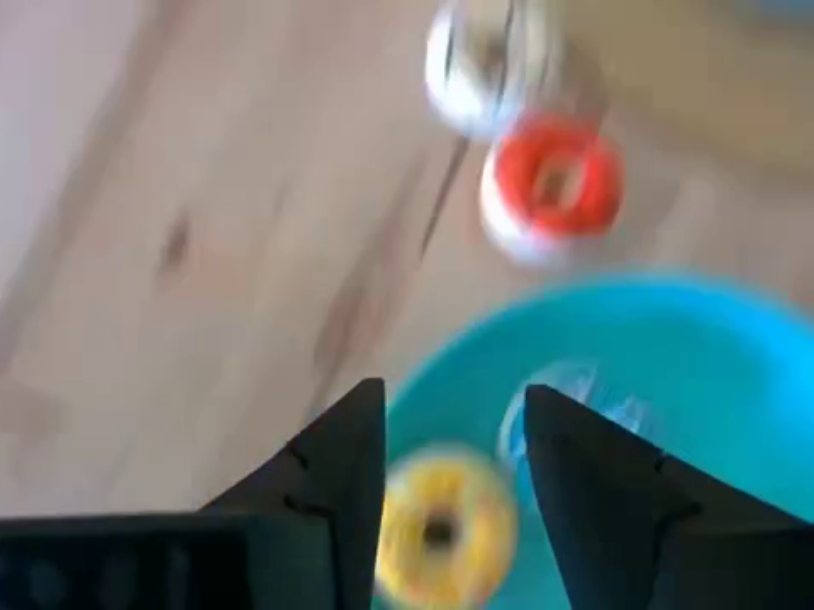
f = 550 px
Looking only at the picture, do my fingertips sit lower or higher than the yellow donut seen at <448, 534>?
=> higher
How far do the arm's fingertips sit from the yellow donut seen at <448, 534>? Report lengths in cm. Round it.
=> approx. 9 centimeters
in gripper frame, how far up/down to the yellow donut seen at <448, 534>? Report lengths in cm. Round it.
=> 8 centimeters down
